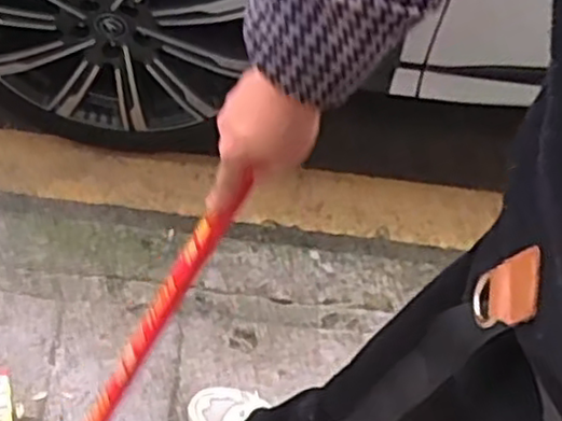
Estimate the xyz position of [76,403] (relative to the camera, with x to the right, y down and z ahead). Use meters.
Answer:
(-0.322, 0.303, 1.142)

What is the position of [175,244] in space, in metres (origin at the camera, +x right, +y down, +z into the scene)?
(-0.187, 0.061, 1.294)

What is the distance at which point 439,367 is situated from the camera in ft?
1.422

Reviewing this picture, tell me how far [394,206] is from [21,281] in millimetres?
742

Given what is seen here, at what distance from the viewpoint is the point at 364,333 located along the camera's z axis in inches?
50.36

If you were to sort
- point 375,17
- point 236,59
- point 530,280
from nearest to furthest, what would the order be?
point 530,280 → point 375,17 → point 236,59

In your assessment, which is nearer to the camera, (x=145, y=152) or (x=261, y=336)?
(x=261, y=336)

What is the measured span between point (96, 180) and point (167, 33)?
389mm

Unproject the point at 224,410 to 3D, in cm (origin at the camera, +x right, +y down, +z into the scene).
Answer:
(-8.5, 29.9, 111.4)

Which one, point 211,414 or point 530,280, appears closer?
point 530,280

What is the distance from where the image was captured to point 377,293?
1316mm

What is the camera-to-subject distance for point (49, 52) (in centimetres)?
125.3

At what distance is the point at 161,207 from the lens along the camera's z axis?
143.0cm

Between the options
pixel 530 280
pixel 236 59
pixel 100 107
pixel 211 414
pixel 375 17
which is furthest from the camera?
pixel 100 107

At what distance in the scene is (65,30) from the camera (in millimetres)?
1211

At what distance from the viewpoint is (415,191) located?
5.058 ft

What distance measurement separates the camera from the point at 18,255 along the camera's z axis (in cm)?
123.7

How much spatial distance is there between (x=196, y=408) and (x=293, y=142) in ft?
2.327

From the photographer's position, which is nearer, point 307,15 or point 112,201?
point 307,15

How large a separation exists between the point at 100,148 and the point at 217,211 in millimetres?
927

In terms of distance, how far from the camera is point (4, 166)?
1.421 m

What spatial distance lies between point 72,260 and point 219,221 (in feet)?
2.359
